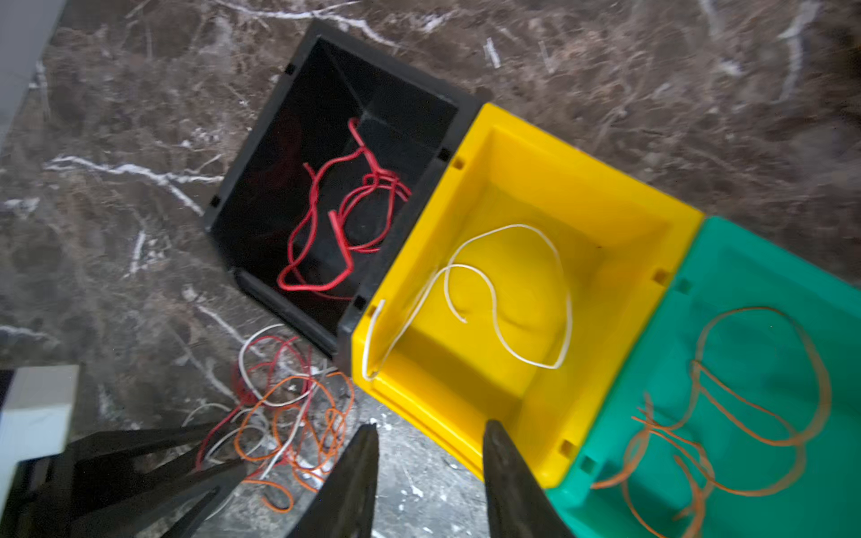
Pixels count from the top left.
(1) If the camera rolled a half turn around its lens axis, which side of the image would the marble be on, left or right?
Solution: left
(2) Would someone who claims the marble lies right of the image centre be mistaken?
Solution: no
